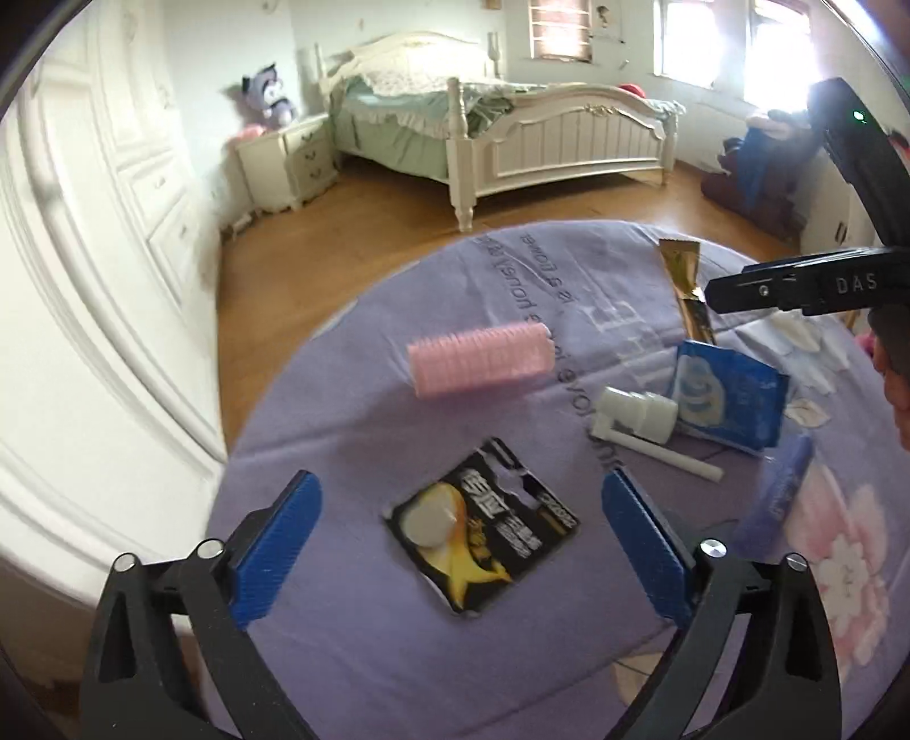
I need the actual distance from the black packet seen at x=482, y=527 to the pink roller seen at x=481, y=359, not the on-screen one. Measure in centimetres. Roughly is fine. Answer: About 7 centimetres, straight-line.
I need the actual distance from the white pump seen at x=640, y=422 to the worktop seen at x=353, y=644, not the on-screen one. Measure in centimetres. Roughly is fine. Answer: About 15 centimetres, straight-line.
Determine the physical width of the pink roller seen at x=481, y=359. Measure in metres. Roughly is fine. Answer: Maybe 0.03 metres.
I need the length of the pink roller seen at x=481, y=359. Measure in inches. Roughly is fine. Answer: I'd say 3 inches.
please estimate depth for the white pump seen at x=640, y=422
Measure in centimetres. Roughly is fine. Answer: Looks like 14 centimetres.
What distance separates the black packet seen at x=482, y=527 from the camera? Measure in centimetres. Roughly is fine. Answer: Looks like 13 centimetres.
